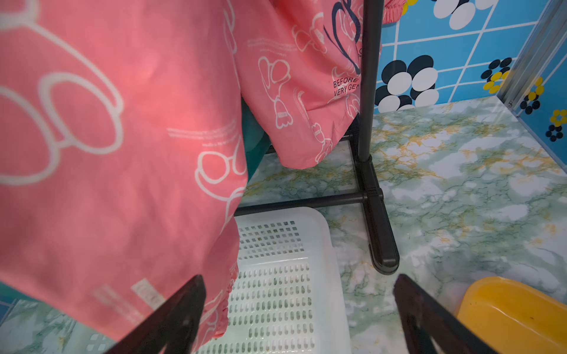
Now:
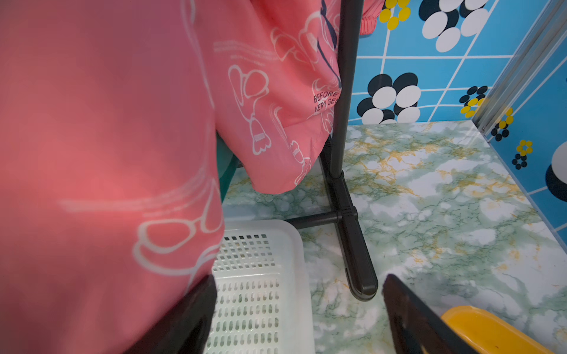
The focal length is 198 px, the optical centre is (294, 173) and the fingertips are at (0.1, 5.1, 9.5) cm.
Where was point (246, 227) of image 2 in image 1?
[276, 215]
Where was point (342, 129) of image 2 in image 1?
[368, 114]
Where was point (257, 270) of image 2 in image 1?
[288, 256]
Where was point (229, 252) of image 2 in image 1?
[262, 240]
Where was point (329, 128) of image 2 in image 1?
[354, 114]
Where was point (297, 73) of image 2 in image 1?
[316, 61]
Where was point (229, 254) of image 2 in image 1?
[262, 241]
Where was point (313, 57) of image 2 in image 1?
[322, 48]
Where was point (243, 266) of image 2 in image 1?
[275, 253]
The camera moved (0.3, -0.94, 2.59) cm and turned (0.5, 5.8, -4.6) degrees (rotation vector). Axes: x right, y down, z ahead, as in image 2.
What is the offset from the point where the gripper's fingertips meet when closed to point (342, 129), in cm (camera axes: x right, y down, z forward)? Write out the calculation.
Match in image 1: (368, 114)
Lens distortion: small
Corrected for the turn = (368, 114) rotated by (-0.5, -5.8, 4.6) degrees = (350, 123)
Disparity in x = 350 - 342 = 8 px, too small to triangulate
Depth: about 29.3 cm
Right of the camera: about 7.1 cm
Down from the camera: about -6.0 cm
Offset = (right, down, depth) - fingertips = (7.1, -6.0, 29.3) - (0.1, 5.1, 9.5) = (7.0, -11.1, 19.8) cm
Is that point where the fingertips would close? no
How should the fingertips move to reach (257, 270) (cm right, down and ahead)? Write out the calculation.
Match in image 1: (288, 256)
Lens distortion: small
Corrected for the turn = (288, 256) rotated by (-0.5, -5.8, 4.6) degrees = (261, 257)
Disparity in y = 257 - 270 = -13 px
Pixels from centre = 257 - 173 = 84 px
Depth = (focal length * move down - pixels from centre * move ahead) / disparity = (198 * (-0.94) - 84 * 2.59) / (-13) = (-186.12 - 217.56) / (-13) = -403.68 / (-13) = 31.1 cm
Right of the camera: about -5.8 cm
Down from the camera: about 14.3 cm
Offset = (right, down, depth) - fingertips = (-5.8, 14.3, 31.1) - (0.1, 5.1, 9.5) = (-5.9, 9.2, 21.6) cm
Is that point where the fingertips would close? no
